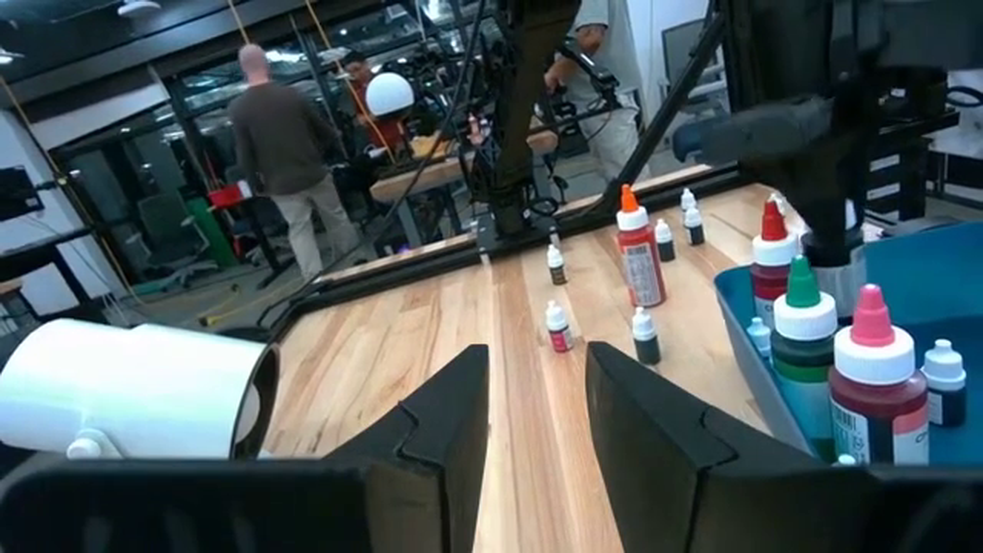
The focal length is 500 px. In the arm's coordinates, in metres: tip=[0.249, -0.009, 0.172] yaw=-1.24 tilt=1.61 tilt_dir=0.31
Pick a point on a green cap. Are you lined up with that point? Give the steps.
Green cap: pixel (804, 289)
Spot straight below the gripper: below the picture
Gap right in the picture ≈ 0.130 m
Gap up in the picture ≈ 0.133 m
Picture right, in the arm's axes = (cos(yaw), sin(yaw)) = (cos(-1.24), sin(-1.24)) = (0.325, -0.946)
Picture up, in the arm's axes = (-sin(yaw), cos(yaw)) = (0.946, 0.325)
Move = gap right × picture right + gap up × picture up = 0.130 × (0.325, -0.946) + 0.133 × (0.946, 0.325) = (0.168, -0.080) m
Goal = tip + move = (0.249, -0.009) + (0.168, -0.080) = (0.417, -0.089) m
Length of the move = √(0.168² + (-0.080)²) = 0.186 m
Lined up (within 0.02 m)? 0.186 ≥ 0.02, so no
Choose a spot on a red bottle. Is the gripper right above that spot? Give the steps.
Red bottle: pixel (636, 237)
Spot straight below the gripper: below the picture
Gap right in the picture ≈ 0.104 m
Gap up in the picture ≈ 0.361 m
Picture right, in the arm's axes = (cos(yaw), sin(yaw)) = (cos(-1.24), sin(-1.24)) = (0.325, -0.946)
Picture up, in the arm's axes = (-sin(yaw), cos(yaw)) = (0.946, 0.325)
Move = gap right × picture right + gap up × picture up = 0.104 × (0.325, -0.946) + 0.361 × (0.946, 0.325) = (0.375, 0.019) m
Goal = tip + move = (0.249, -0.009) + (0.375, 0.019) = (0.624, 0.010) m
Length of the move = √(0.375² + 0.019²) = 0.375 m
Lined up (within 0.02 m)? 0.375 ≥ 0.02, so no
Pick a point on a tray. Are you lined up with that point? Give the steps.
Tray: pixel (923, 266)
Spot straight below the gripper: below the picture
Gap right in the picture ≈ 0.267 m
Gap up in the picture ≈ 0.234 m
Picture right, in the arm's axes = (cos(yaw), sin(yaw)) = (cos(-1.24), sin(-1.24)) = (0.325, -0.946)
Picture up, in the arm's axes = (-sin(yaw), cos(yaw)) = (0.946, 0.325)
Move = gap right × picture right + gap up × picture up = 0.267 × (0.325, -0.946) + 0.234 × (0.946, 0.325) = (0.308, -0.177) m
Goal = tip + move = (0.249, -0.009) + (0.308, -0.177) = (0.557, -0.186) m
Length of the move = √(0.308² + (-0.177)²) = 0.355 m
Lined up (within 0.02 m)? 0.355 ≥ 0.02, so no
